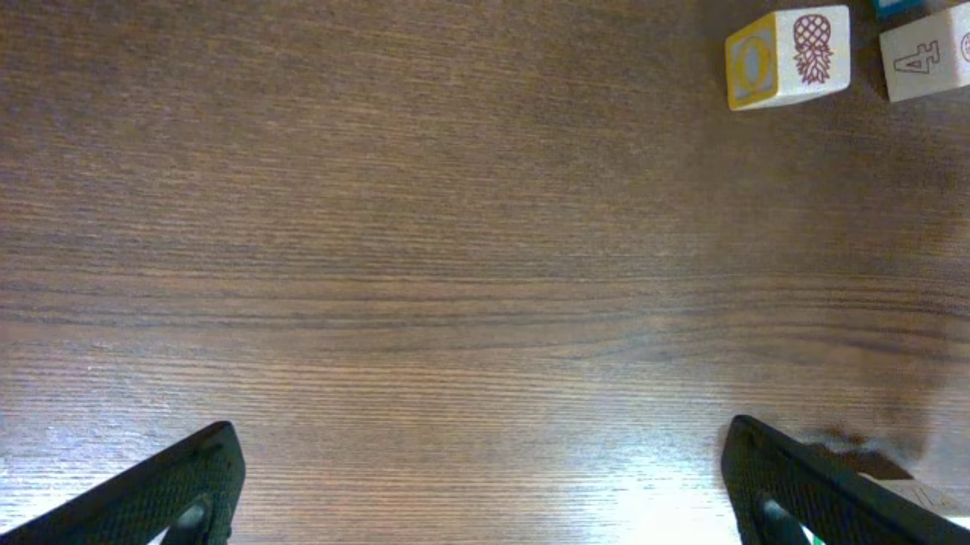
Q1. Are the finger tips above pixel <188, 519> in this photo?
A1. Yep.

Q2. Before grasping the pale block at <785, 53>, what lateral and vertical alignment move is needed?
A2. Shift 11.0 centimetres to the right and 6.6 centimetres up.

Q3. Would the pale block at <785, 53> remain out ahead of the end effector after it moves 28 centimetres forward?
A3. Nope

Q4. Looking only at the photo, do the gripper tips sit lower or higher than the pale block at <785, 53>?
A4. The gripper tips are lower in the photo.

